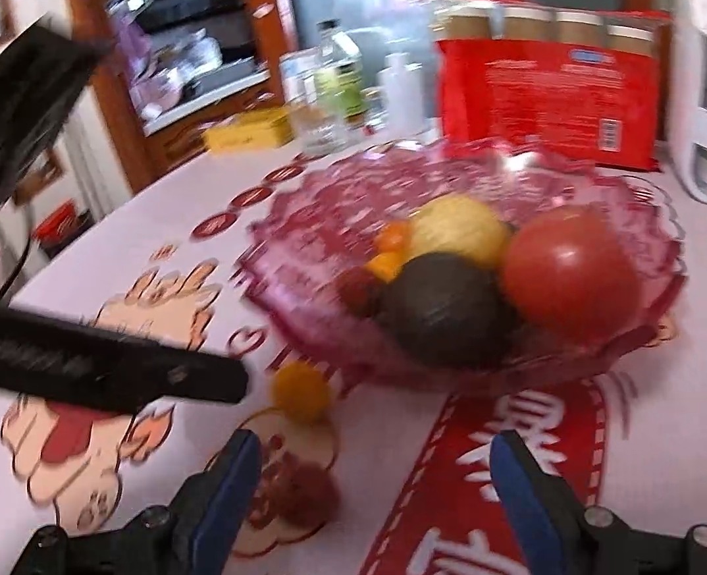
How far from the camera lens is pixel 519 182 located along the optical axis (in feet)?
1.034

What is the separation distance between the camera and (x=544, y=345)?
0.534 ft

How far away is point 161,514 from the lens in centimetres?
7.1

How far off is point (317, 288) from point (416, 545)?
0.543ft

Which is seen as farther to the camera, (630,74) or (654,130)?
(654,130)

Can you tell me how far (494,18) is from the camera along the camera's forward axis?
381 mm

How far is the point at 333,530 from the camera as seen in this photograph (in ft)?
0.548

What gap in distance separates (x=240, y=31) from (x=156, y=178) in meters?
1.409

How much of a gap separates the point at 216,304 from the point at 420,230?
0.187 metres

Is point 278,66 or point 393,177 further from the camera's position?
point 278,66

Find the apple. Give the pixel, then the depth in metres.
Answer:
[570, 271], 0.146 metres

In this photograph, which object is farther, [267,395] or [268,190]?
[268,190]

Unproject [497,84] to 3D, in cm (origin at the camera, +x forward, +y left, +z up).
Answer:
(41.0, -16.3, 24.3)

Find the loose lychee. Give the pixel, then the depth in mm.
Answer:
(309, 492), 161 mm

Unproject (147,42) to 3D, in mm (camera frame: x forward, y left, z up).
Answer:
(1143, 764, 922)

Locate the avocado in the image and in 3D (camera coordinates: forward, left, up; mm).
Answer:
(444,309), at (166, -38, -9)

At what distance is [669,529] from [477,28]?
49.6 cm

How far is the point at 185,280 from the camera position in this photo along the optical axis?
37.0 cm

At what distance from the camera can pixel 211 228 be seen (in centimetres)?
44.6

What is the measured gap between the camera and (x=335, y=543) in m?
0.162
